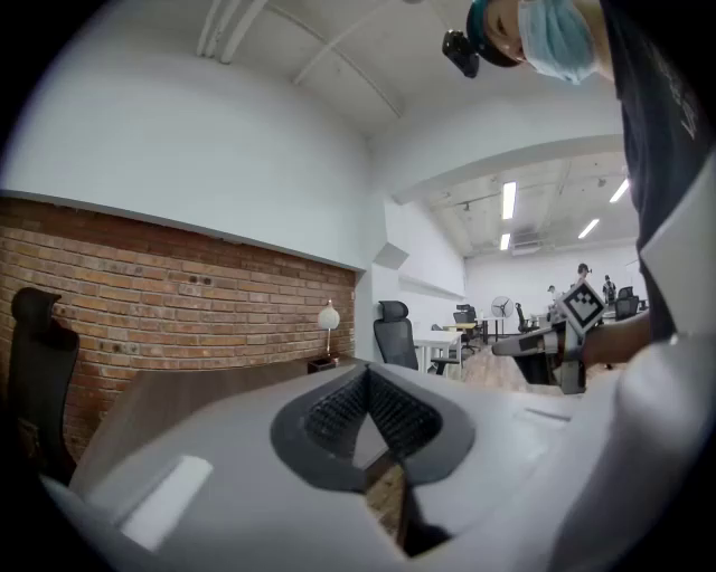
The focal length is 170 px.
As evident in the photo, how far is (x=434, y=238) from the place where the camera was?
309.1 centimetres

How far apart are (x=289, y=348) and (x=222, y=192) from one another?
3.073 ft

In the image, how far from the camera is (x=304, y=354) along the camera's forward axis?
1.03m

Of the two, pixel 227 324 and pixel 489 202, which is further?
pixel 489 202

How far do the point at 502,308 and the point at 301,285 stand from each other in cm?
600.1

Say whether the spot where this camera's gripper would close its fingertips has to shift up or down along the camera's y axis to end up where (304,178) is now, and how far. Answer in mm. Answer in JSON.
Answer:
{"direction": "up", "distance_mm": 777}

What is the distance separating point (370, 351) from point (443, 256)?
2998 mm

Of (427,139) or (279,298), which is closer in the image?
(279,298)

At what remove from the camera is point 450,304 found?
13.149 ft

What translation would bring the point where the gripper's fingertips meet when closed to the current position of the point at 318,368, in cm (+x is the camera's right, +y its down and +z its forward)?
(-15.9, 26.6, 47.8)

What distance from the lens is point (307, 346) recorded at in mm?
1055

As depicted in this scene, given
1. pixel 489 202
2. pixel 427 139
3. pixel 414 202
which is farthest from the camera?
pixel 489 202

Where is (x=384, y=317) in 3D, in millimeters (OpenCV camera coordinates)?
(187, 247, 1193)

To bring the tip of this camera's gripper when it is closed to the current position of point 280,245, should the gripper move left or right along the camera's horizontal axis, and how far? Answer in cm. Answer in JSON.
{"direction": "left", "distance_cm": 43.4}

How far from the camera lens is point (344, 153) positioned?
135.8 cm

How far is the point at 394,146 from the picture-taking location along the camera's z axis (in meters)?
1.45

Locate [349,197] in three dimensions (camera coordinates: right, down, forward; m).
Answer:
(-0.075, -0.738, 1.339)

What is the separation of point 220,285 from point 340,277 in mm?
846

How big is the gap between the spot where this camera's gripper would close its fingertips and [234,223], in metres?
0.90

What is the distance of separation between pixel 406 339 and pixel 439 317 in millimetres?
2280

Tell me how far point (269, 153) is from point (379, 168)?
45.00 inches

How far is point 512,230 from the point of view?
12.245 ft

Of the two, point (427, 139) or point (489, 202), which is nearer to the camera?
point (427, 139)

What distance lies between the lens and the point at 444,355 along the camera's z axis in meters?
1.52

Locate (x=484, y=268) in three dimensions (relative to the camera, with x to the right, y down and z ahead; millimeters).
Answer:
(4229, -503, 4862)

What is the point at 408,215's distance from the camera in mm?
2295

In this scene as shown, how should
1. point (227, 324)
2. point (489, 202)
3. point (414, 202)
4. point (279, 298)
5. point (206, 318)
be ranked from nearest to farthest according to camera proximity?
point (206, 318)
point (227, 324)
point (279, 298)
point (414, 202)
point (489, 202)
